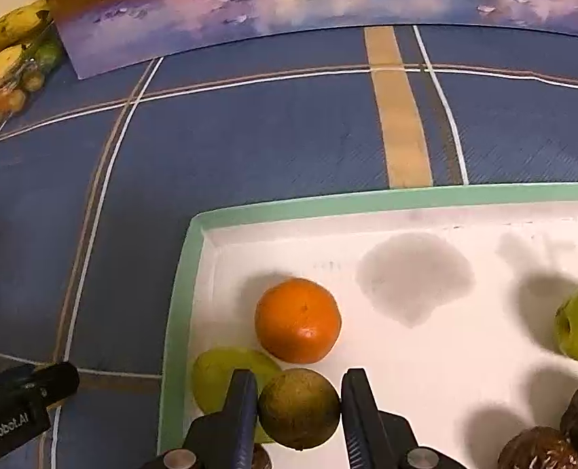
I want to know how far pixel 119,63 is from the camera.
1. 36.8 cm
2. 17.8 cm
1
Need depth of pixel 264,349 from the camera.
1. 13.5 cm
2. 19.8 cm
2
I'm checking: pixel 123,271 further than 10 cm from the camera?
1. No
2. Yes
2
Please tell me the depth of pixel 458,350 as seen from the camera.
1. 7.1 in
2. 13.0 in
1
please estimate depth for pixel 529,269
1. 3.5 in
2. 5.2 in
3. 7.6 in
3
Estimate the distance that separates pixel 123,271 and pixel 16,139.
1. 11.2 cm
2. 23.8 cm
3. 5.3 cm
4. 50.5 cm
2
